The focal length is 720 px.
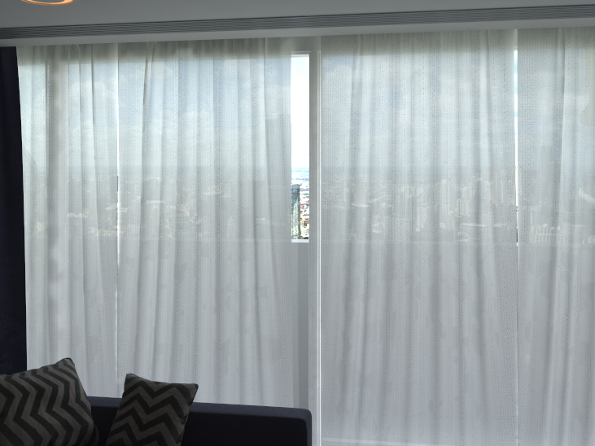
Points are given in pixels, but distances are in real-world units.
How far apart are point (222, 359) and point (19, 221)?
1554 millimetres

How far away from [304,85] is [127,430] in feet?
7.23

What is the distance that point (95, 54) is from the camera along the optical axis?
446cm

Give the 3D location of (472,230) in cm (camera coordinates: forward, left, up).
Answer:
(411, -99, -4)

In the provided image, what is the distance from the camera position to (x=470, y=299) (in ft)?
13.6

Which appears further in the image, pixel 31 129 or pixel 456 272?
pixel 31 129

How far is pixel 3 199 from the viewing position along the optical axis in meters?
4.57

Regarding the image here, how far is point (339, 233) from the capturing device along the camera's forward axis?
4.27 m

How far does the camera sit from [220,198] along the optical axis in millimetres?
4348

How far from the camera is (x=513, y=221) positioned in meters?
4.06

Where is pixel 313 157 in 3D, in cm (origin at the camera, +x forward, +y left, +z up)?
(436, -10, 40)

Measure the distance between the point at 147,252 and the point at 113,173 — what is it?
0.54m

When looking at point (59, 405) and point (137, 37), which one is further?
point (137, 37)

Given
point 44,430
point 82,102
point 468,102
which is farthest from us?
point 82,102

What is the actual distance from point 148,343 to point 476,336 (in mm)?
1990

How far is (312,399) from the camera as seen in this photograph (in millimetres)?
4435

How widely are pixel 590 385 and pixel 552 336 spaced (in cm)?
33

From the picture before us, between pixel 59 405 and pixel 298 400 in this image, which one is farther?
pixel 298 400

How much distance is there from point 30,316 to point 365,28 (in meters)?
2.76

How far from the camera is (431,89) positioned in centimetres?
406

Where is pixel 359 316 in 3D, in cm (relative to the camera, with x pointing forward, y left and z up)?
(427, -36, -54)

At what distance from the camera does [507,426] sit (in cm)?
414

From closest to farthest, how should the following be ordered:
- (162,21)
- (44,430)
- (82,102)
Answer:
(44,430)
(162,21)
(82,102)
